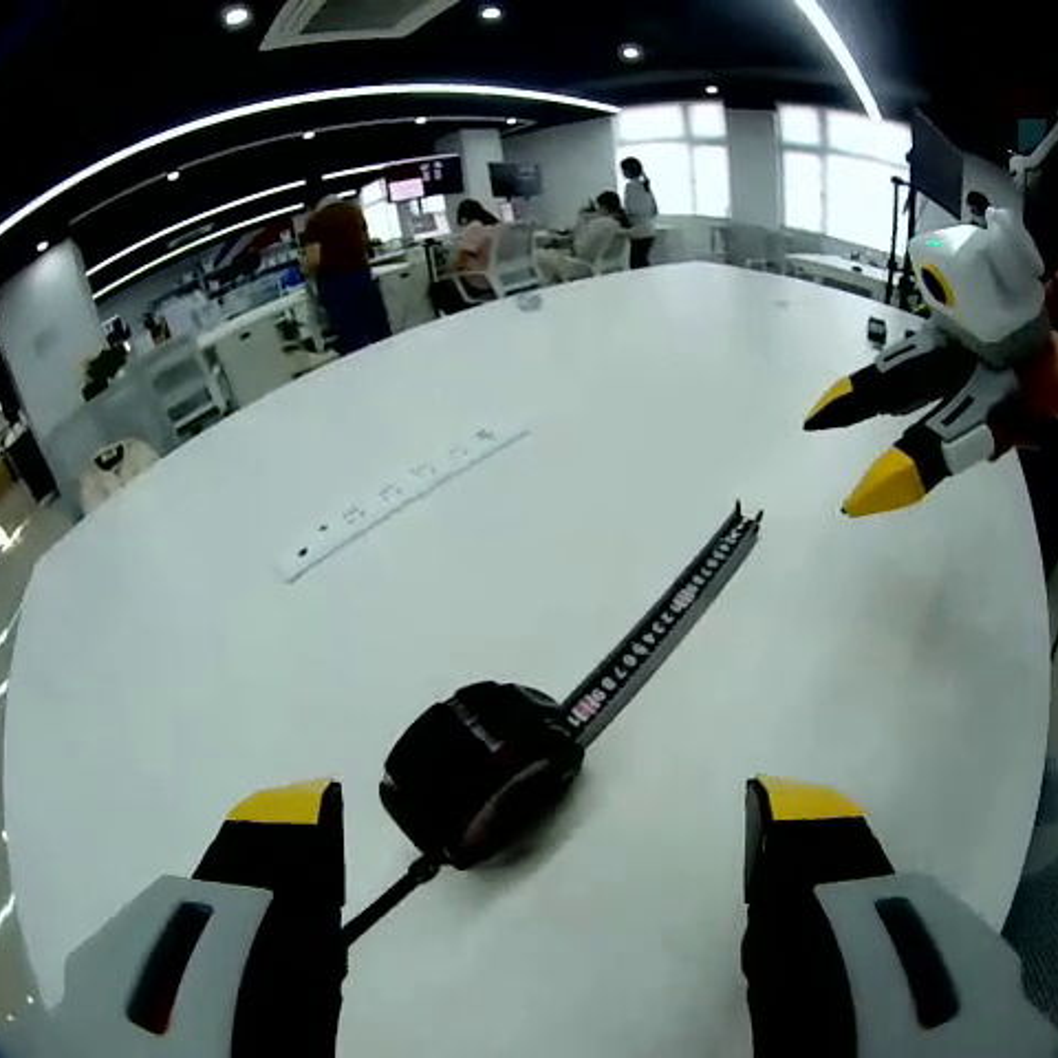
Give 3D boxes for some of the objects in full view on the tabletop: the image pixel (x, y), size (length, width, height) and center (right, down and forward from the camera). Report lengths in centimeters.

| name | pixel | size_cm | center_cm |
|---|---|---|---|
| small black object | [479, 768] | [8.1, 4.3, 8.3] | [-1.8, 11.1, 18.1] |
| black tape measure | [479, 768] | [36.8, 4.4, 8.3] | [3.8, 7.2, 21.8] |

